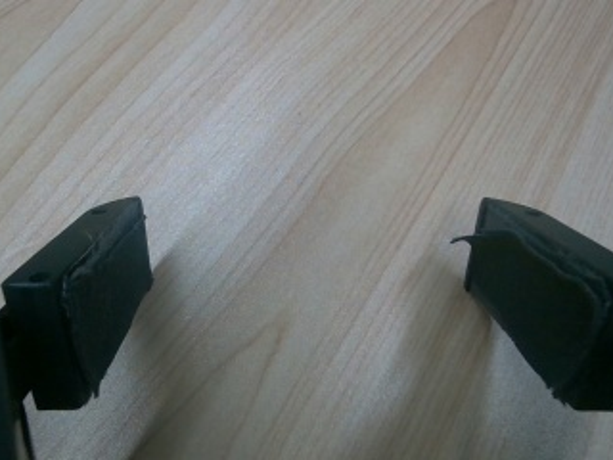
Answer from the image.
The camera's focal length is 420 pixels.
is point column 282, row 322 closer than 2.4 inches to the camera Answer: No.
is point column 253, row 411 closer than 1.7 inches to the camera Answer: No.
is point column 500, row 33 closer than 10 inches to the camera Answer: Yes.
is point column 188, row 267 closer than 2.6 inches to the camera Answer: No.
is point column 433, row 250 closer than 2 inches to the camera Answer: No.
